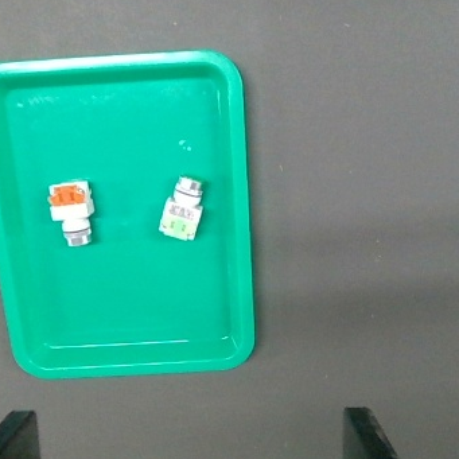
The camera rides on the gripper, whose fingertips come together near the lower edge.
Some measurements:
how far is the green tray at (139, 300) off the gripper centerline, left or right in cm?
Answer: left by 8.7
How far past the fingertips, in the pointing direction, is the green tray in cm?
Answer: 41.4
